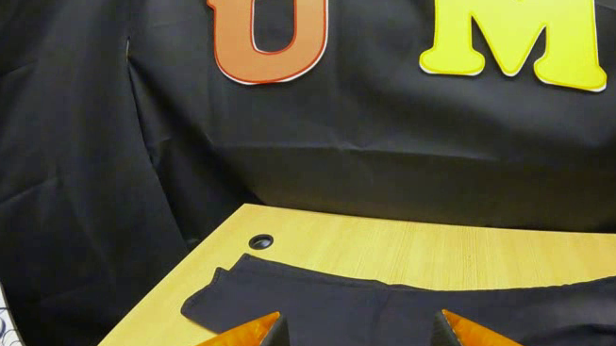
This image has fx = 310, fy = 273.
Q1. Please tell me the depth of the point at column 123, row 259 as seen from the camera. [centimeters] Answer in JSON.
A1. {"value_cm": 77.4}

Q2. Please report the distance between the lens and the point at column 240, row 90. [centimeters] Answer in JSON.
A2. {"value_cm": 63.8}

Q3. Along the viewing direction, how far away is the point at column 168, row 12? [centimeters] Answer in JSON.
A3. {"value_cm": 61.1}

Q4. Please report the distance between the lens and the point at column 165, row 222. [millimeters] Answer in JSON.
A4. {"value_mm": 849}

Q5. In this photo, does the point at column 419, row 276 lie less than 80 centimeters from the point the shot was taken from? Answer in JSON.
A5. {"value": true}

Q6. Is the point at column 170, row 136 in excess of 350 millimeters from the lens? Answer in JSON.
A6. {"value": true}

